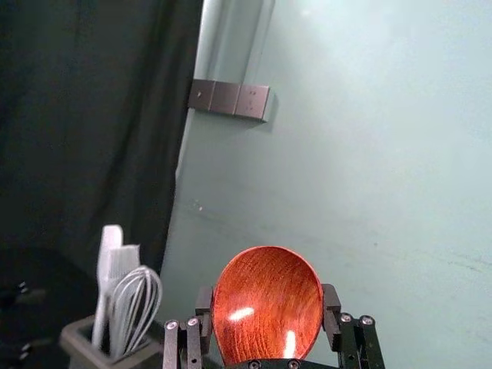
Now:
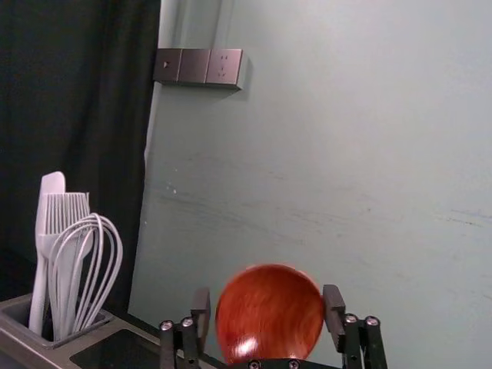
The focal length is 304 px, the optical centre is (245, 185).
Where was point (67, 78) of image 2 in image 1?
[114, 107]
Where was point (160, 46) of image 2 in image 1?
[195, 76]
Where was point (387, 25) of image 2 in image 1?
[405, 76]
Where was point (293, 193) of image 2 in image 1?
[307, 222]
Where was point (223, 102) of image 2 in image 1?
[249, 132]
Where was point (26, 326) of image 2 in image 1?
[91, 341]
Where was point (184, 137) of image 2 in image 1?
[212, 160]
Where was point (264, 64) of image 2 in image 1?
[288, 101]
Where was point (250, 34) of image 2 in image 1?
[277, 72]
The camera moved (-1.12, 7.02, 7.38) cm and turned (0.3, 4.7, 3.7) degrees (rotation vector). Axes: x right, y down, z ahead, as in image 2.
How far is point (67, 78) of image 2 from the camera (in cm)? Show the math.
Match in image 1: (114, 107)
Lens distortion: small
With the camera's turn undone = (114, 107) rotated by (-0.3, -4.7, -3.7) degrees = (78, 115)
Shift in y = 115 - 78 = 37 px
Pixels from centre = 115 - 185 = -70 px
Depth = (focal length * move down - pixels from centre * move ahead) / shift = (304 * 7.02 - (-70) * 7.38) / 37 = (2134.08 - (-516.6)) / 37 = 2650.68 / 37 = 71.6 cm
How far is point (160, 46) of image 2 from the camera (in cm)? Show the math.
Match in image 1: (195, 76)
Lens distortion: small
With the camera's turn undone = (195, 76) rotated by (-0.3, -4.7, -3.7) degrees = (162, 80)
Shift in y = 80 - 46 = 34 px
Pixels from centre = 80 - 185 = -105 px
Depth = (focal length * move down - pixels from centre * move ahead) / shift = (304 * 7.02 - (-105) * 7.38) / 34 = (2134.08 - (-774.9)) / 34 = 2908.98 / 34 = 85.6 cm
